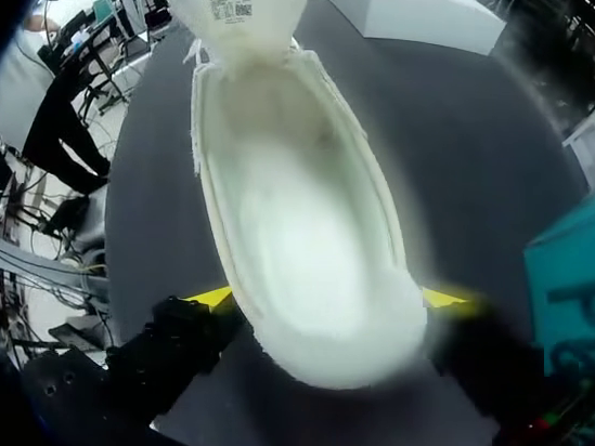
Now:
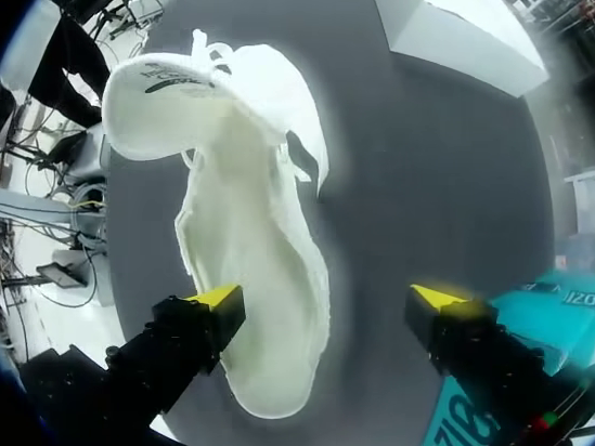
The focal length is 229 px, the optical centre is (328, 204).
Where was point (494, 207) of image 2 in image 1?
[507, 141]
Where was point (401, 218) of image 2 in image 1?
[424, 158]
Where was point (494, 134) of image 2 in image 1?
[479, 84]
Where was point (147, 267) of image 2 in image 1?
[147, 270]
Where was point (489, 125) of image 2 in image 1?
[471, 78]
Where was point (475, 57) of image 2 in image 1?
[436, 25]
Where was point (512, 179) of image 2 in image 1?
[511, 117]
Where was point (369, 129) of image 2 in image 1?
[365, 91]
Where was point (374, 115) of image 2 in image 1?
[366, 81]
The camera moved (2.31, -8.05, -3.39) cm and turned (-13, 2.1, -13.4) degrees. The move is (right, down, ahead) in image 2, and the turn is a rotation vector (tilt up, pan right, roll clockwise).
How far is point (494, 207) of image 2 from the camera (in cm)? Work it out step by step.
Same point in image 1: (507, 141)
Lens distortion: too large to triangulate
Depth ≈ 25.0 cm
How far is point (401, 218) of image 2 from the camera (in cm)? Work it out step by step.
Same point in image 1: (424, 158)
Lens distortion: too large to triangulate
Depth ≈ 22.5 cm
